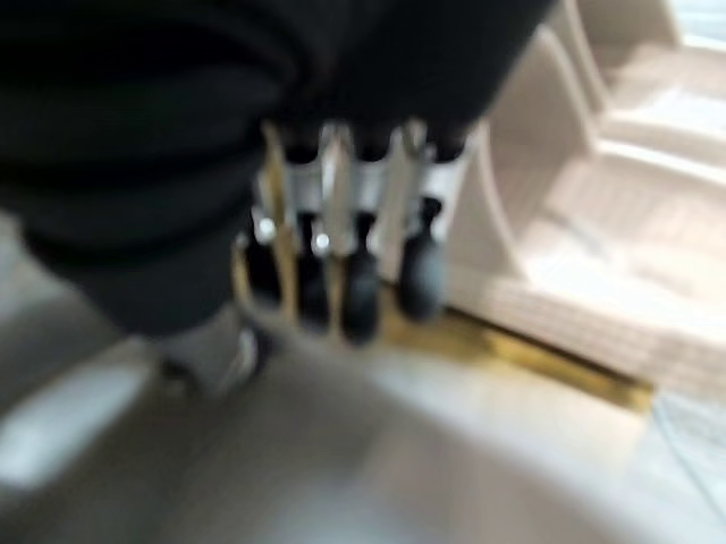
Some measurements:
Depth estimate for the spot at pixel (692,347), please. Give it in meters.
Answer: 0.153 m.
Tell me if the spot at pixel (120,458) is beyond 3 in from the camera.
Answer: Yep.
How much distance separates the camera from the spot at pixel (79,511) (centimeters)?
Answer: 15.7 cm.
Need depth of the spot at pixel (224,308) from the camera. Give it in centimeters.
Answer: 13.4 cm.
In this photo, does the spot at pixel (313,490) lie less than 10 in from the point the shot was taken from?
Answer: Yep.
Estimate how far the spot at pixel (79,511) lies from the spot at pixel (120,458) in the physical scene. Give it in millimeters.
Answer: 25 mm.
